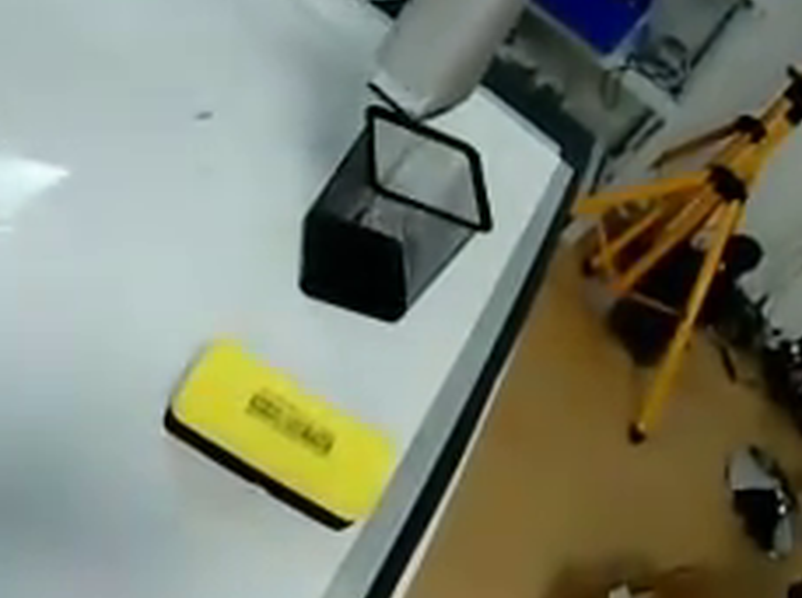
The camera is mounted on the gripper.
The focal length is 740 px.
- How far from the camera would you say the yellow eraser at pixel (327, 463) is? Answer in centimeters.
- 35.2 cm
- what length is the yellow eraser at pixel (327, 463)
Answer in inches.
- 4.4 in
